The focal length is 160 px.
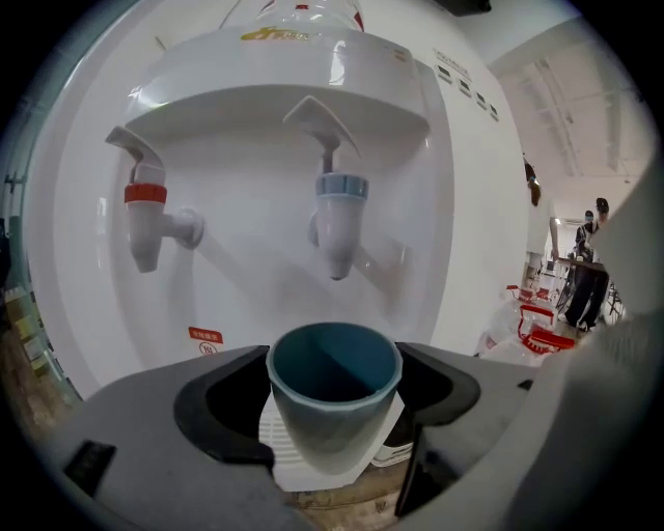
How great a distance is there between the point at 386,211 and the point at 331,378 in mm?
135

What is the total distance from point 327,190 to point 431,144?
0.121m

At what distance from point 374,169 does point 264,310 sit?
0.146m

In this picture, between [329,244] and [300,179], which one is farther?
[300,179]

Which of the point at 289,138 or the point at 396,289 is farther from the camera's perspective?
the point at 396,289

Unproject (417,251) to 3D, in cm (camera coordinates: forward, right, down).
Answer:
(12.3, 7.2, -1.3)

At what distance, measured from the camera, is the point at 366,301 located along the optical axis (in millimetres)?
132

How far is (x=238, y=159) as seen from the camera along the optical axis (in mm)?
97

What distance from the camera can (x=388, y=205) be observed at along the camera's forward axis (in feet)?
0.384

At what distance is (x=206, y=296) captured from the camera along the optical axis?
0.372ft

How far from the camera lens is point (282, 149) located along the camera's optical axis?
100 mm

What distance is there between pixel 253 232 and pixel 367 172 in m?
0.101

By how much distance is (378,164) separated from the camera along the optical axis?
108mm

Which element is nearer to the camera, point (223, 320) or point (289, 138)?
point (289, 138)

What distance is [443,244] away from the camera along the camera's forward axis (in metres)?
0.132

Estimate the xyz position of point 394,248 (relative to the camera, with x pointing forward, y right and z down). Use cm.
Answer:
(12.4, 5.1, -1.5)

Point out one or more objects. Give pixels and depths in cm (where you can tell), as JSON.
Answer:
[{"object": "white water dispenser", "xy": [458, 207]}, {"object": "small red warning label", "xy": [205, 336], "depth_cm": 11.9}, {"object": "red tap", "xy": [148, 213]}]

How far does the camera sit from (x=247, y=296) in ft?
0.391
